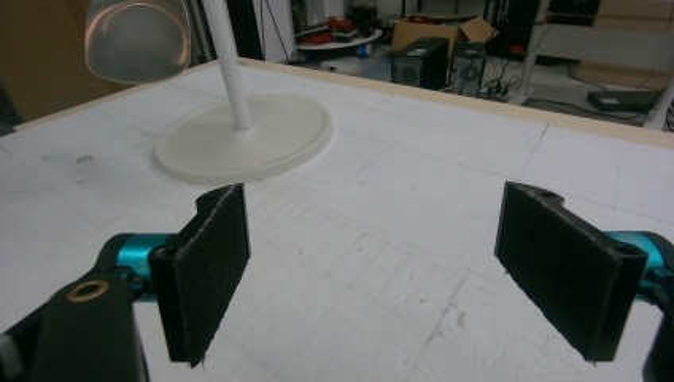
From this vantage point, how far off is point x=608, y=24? Roughly 198.6 centimeters.
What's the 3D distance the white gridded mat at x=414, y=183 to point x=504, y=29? Roughly 287.7 centimeters.
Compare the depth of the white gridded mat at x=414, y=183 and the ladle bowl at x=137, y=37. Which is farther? The white gridded mat.
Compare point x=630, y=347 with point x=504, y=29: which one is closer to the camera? Point x=630, y=347.
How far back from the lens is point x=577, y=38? Roughly 164.3 centimeters.
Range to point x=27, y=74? Roughly 140.7 centimeters.
